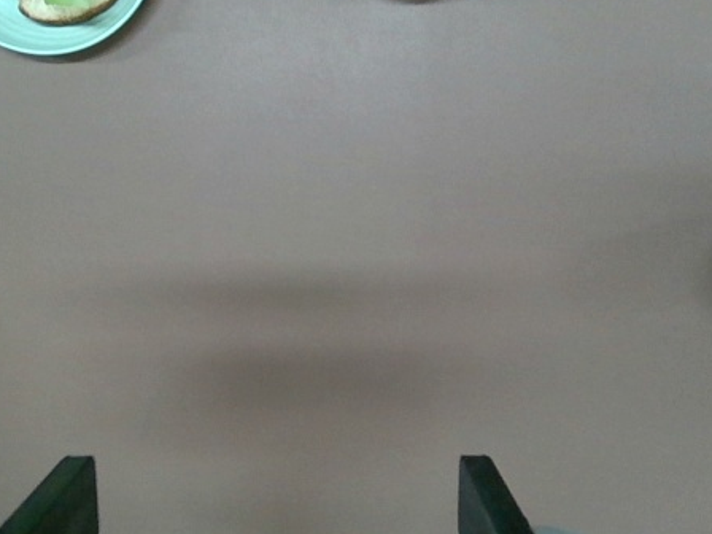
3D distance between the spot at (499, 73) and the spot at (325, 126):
15.8 centimetres
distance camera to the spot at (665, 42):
53.5 centimetres
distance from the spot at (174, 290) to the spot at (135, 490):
20.7 centimetres
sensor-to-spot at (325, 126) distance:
53.5 centimetres
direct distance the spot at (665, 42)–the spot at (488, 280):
25.5 centimetres
